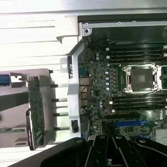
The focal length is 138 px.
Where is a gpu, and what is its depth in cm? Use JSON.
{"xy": [36, 112], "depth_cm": 31.0}
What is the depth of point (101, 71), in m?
0.358
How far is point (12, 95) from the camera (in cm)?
30.4
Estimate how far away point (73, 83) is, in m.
0.223
